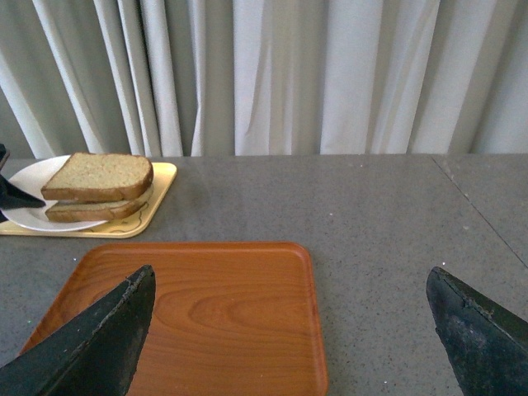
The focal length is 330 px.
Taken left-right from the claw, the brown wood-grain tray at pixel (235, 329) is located 4.0cm left.
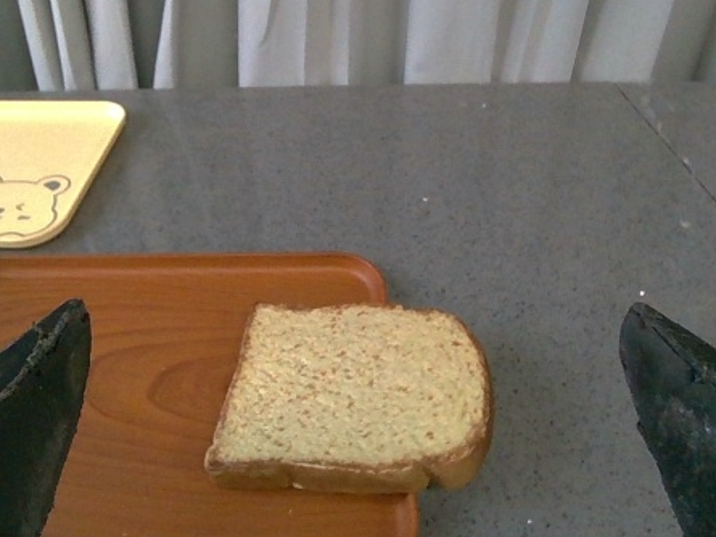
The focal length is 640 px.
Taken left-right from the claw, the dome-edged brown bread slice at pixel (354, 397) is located 1.9cm right.
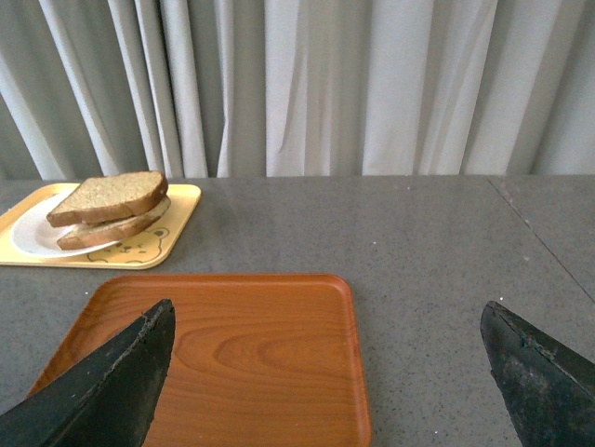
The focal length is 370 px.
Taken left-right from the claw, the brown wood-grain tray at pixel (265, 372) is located 4.0cm left.
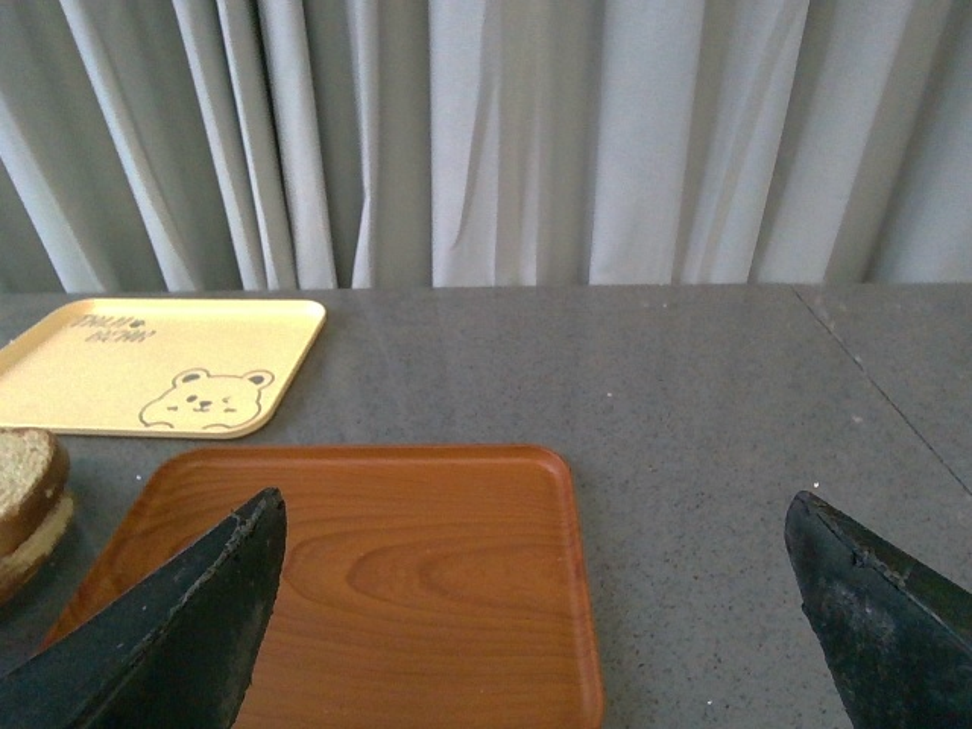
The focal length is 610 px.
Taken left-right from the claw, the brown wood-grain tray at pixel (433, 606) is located 4.0cm left.
